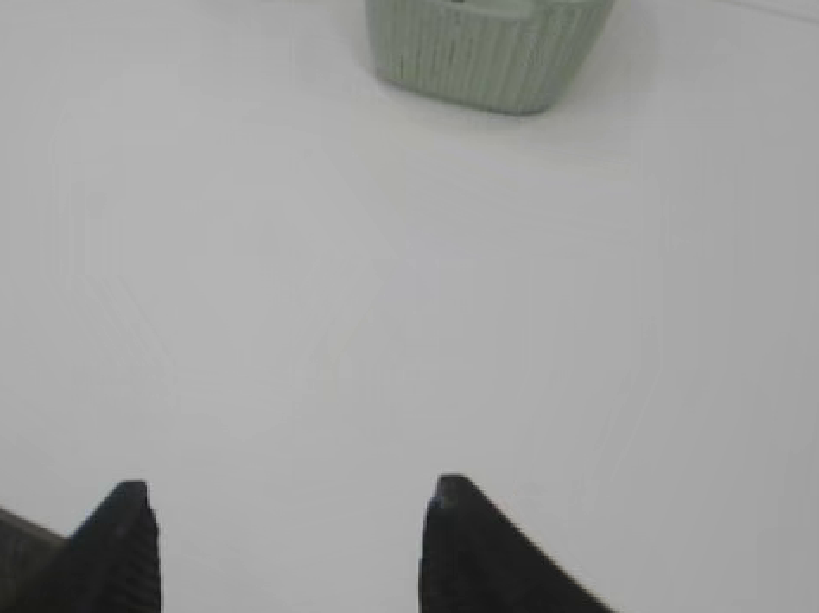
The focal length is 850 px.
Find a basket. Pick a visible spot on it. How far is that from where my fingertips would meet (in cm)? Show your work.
Where the fingertips would meet: pixel (286, 502), depth ≈ 12.1 cm
Basket: pixel (500, 30), depth ≈ 48.5 cm
Ahead = object depth - fingertip depth = 48.5 - 12.1 = 36.4 cm
Right of the fingertips ≈ 11.8 cm
Down from the fingertips ≈ -19.3 cm
Total distance = √(ahead² + right² + down²) = √(36.4² + 11.8² + (-19.3)²) = 42.9 cm
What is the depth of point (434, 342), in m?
0.428
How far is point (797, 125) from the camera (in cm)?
53.8
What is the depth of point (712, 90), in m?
0.558
